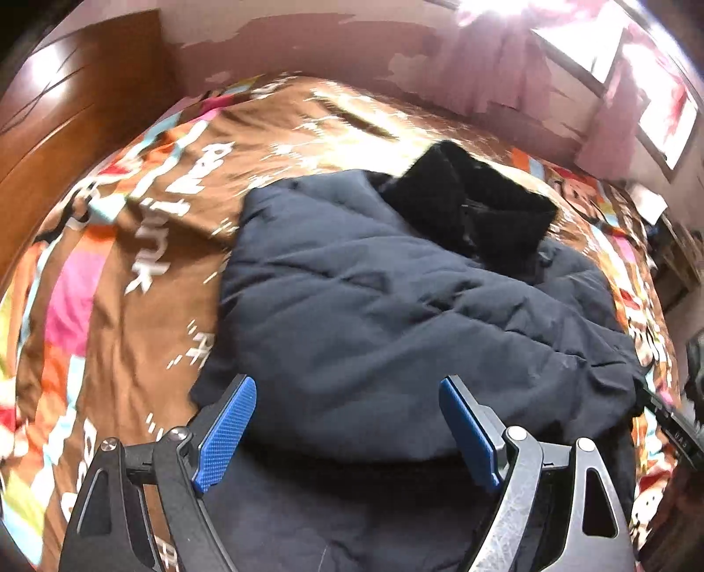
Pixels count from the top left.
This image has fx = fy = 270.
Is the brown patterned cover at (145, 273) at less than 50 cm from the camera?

yes

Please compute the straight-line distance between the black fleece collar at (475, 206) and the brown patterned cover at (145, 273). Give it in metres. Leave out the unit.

0.442

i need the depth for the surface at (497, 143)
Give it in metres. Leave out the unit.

0.666

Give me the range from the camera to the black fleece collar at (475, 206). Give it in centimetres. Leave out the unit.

31.5

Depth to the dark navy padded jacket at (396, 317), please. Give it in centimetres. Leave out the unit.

17.4

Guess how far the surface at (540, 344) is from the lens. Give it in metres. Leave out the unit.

0.175

